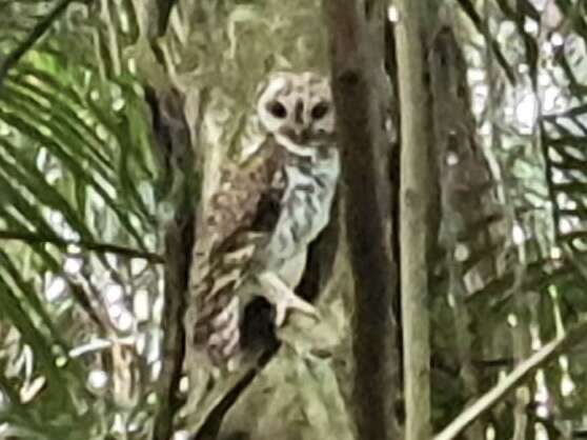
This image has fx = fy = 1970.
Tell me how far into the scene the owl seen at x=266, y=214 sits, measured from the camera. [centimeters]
It's 230.3 cm away.

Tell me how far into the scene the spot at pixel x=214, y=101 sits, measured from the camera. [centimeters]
It's 219.2 cm away.

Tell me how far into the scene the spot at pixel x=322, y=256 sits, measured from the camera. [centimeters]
It's 216.0 cm away.

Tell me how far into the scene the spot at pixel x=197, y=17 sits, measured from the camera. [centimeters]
It's 221.2 cm away.

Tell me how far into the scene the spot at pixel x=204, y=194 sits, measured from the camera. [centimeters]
It's 215.0 cm away.

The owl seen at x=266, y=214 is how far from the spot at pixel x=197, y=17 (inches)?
Best guess: 9.9 in.

